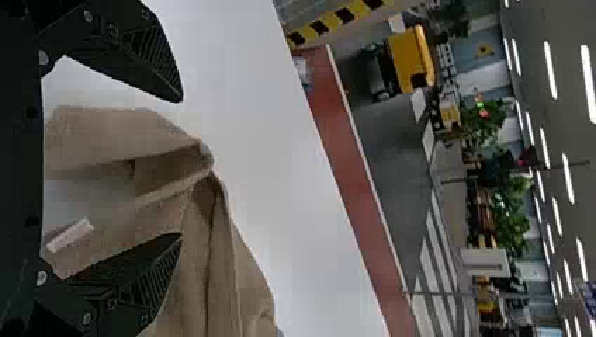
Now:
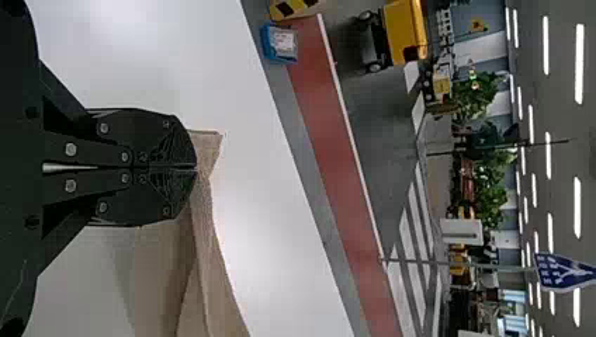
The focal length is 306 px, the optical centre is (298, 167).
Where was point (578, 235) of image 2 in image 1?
out of view
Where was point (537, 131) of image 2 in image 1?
[552, 153]
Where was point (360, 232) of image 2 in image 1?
[381, 263]
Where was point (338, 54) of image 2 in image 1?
[347, 83]
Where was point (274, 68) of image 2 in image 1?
hidden
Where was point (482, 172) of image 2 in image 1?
[499, 199]
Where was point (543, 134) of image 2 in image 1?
[559, 155]
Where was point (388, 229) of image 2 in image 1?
[409, 260]
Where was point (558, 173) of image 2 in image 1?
[582, 197]
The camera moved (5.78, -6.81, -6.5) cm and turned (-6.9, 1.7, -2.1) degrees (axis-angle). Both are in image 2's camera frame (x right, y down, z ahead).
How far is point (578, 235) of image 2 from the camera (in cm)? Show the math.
Match in image 1: out of view, so can't triangulate
Depth ~ 581.8 cm
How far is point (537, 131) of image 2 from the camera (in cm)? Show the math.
Match in image 1: (552, 153)
Lens distortion: small
Without the rotation = (552, 153) rotated by (6.9, -1.7, 2.1) degrees = (541, 126)
Disparity in y = 126 - 131 = -5 px, too small to triangulate
Depth ~ 876.5 cm
